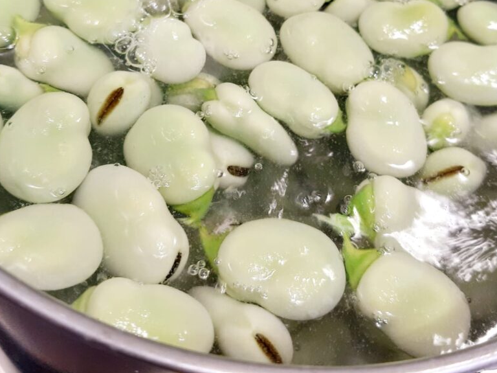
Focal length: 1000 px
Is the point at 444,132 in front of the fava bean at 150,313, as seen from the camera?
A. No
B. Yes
A
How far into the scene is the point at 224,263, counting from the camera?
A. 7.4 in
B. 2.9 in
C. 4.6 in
A
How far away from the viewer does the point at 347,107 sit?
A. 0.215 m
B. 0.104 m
A
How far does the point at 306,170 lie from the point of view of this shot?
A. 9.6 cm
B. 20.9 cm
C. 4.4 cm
B
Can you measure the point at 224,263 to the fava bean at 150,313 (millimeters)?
18 mm.
